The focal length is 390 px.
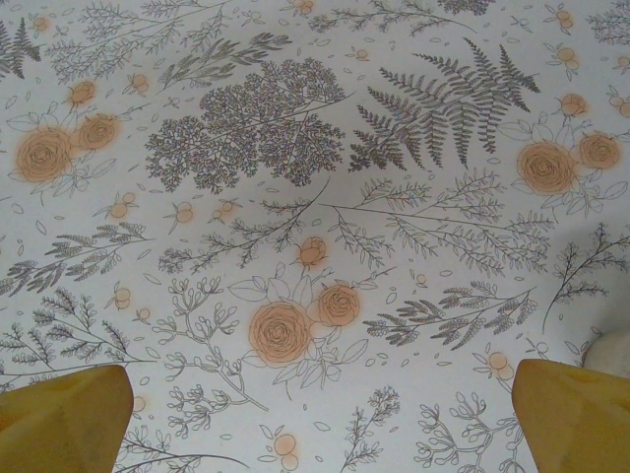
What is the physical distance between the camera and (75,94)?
297 millimetres

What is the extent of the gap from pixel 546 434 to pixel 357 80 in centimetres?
26.6

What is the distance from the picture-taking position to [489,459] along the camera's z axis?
22.2cm

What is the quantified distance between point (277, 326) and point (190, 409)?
7.2 cm

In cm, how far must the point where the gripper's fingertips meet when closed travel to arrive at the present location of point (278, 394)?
15.6

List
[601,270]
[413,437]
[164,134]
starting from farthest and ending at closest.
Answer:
[164,134], [601,270], [413,437]

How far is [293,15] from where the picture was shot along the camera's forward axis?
0.311 m

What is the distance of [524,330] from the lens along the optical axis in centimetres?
24.0

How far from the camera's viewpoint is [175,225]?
0.872ft

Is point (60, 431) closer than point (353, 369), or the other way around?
point (60, 431)

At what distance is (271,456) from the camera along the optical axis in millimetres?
225

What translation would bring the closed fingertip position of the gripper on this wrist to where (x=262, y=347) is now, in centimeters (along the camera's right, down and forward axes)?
(-3.6, 3.4, 14.9)

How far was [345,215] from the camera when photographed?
10.40 inches

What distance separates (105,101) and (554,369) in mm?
330

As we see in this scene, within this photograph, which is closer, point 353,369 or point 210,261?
point 353,369

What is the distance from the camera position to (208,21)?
0.312 meters

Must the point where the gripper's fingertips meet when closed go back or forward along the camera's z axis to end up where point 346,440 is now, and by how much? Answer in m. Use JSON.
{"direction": "forward", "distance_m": 0.133}

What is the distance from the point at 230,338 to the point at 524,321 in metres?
0.187

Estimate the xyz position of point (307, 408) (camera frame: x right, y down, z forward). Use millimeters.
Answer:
(-6, 104, 232)

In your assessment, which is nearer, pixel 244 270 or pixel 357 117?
pixel 244 270

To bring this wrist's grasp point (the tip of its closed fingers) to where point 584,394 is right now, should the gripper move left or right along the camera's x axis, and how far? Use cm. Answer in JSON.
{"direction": "right", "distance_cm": 4.9}

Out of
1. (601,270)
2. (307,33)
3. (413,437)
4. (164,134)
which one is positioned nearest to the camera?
(413,437)

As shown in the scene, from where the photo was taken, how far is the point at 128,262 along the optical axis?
259 millimetres

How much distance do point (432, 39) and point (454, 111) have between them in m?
0.066

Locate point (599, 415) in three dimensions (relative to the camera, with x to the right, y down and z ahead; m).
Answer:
(0.050, 0.032, 0.067)

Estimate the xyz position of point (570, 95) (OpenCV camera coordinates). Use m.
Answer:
(0.189, -0.105, 0.284)

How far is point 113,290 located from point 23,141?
14.2cm
